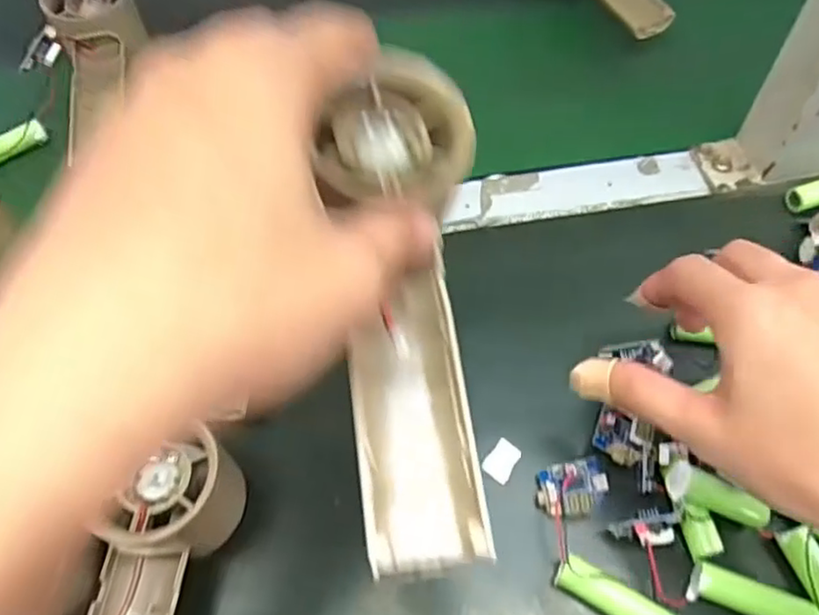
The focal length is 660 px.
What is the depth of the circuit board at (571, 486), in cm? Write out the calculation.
Endpoints: (535, 486), (609, 486)
Actual span ≈ 3.4 cm
Apparent span = 609 - 535 = 74 px
Distance = focal length · actual span / apparent span = 660 · 3.4 / 74 = 30.3 cm
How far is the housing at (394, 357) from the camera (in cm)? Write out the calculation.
Endpoints: (391, 47), (411, 575)
Actual span ≈ 16.4 cm
Apparent span = √((411 - 391)² + (575 - 47)²) = 528 px
Distance = focal length · actual span / apparent span = 660 · 16.4 / 528 = 20.5 cm
